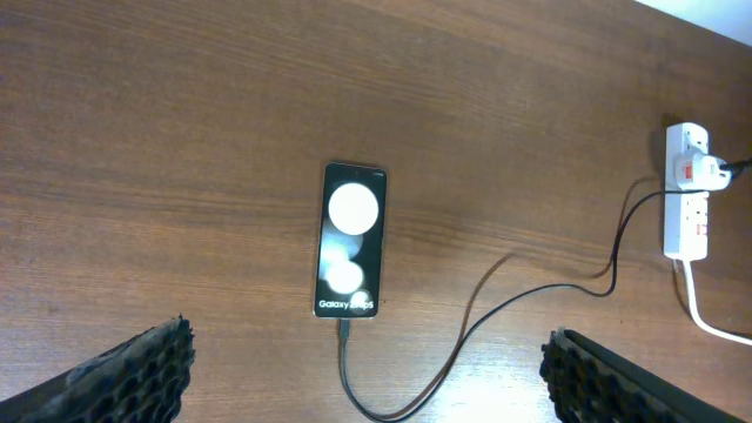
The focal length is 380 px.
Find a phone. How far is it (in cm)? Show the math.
Pixel: (354, 199)
Opposite edges: (345, 318), (357, 166)
Span in the image = √((357 - 345)² + (318 - 166)²) = 152 px
Actual span ≈ 16.6 cm
Depth = focal length × actual span / span in the image = 380 × 16.6 / 152 = 41.5 cm
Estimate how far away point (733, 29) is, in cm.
64.3
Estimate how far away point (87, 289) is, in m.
0.341
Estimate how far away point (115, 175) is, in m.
0.355
